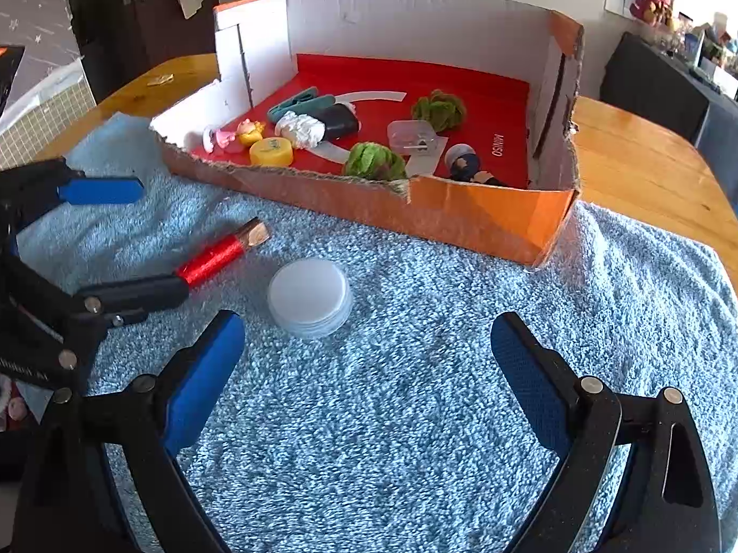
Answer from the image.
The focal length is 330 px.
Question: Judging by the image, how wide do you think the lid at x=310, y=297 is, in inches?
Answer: 1.4 in

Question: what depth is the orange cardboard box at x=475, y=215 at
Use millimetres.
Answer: 130 mm

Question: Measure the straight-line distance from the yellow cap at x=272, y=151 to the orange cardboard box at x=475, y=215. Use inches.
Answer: 5.1 in

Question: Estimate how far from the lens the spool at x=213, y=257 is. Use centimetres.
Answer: 15.4 cm

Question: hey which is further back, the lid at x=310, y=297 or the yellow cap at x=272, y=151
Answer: The yellow cap

